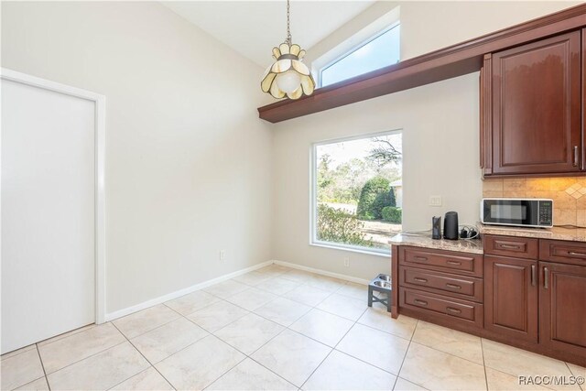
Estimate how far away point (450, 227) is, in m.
2.424
